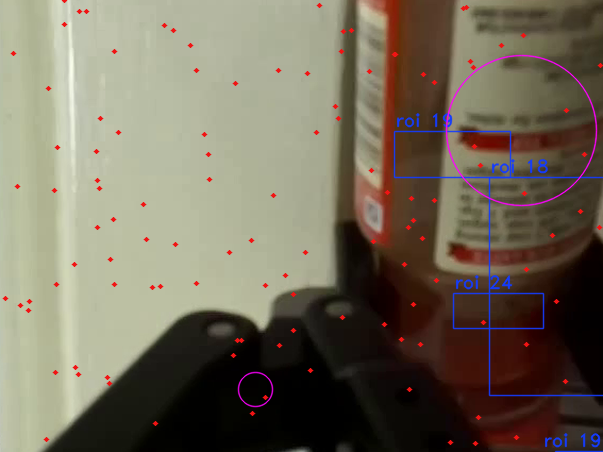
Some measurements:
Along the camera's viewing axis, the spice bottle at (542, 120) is 4.8 inches out.
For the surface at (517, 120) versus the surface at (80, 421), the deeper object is the surface at (517, 120).
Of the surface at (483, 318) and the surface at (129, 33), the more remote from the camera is the surface at (129, 33).
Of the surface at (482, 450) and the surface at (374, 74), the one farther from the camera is the surface at (374, 74).
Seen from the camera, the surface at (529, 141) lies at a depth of 4.9 inches.
